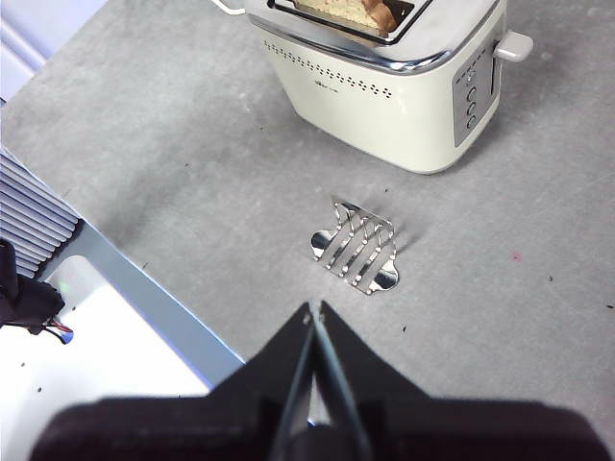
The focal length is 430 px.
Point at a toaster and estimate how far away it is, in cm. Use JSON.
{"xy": [384, 67], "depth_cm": 36.2}
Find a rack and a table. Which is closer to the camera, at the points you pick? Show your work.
Rack: pixel (357, 252), depth ~ 48.9 cm
Table: pixel (173, 173), depth ~ 62.7 cm
Compare the depths: 48.9 < 62.7
Closer: rack
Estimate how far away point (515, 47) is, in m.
0.380
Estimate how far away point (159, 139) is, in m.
0.665
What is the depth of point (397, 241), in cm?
48.1
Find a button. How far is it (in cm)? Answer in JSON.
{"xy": [471, 94], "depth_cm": 40.8}
